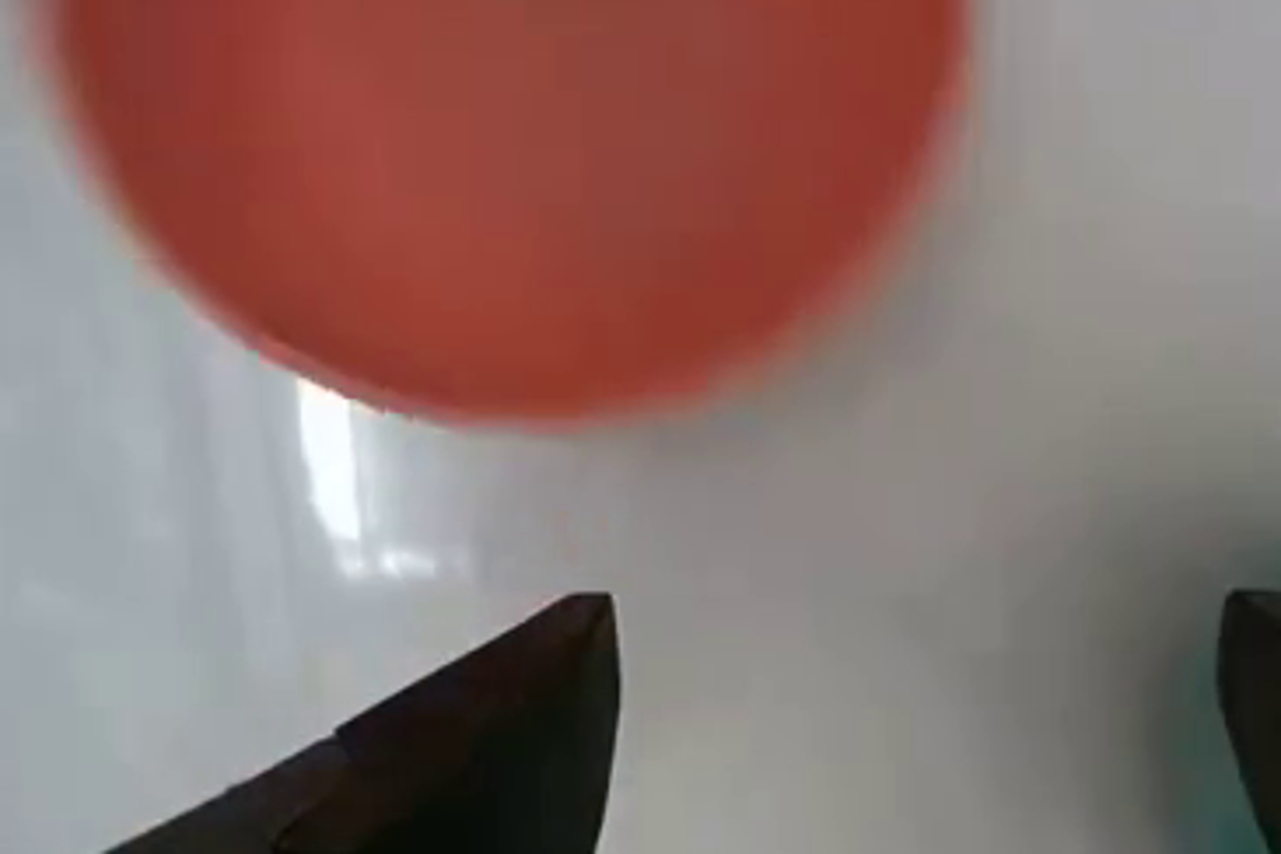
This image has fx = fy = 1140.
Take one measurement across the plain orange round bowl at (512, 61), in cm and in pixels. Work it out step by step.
True size ~ 14.7 cm
Opposite edges: (75, 115), (943, 115)
Apparent size = 943 - 75 = 868 px
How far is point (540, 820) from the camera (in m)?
0.084
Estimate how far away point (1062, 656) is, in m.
0.286
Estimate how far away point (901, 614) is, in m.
0.279
